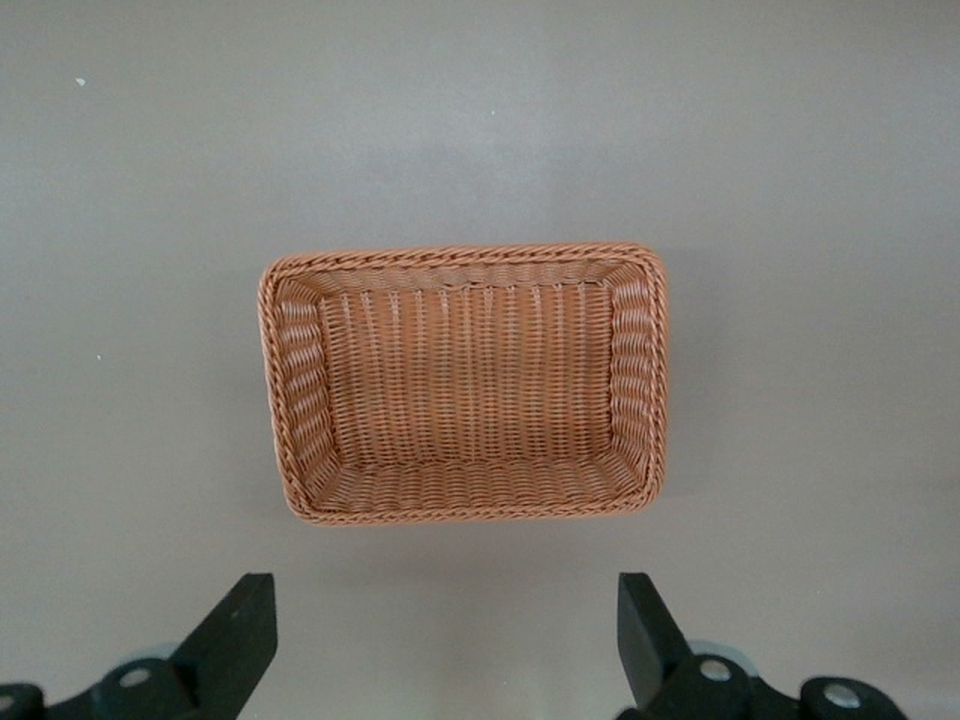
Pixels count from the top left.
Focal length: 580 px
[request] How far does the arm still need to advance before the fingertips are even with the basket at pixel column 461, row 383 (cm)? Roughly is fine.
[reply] 40 cm
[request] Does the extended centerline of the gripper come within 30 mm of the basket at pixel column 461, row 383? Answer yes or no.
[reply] yes
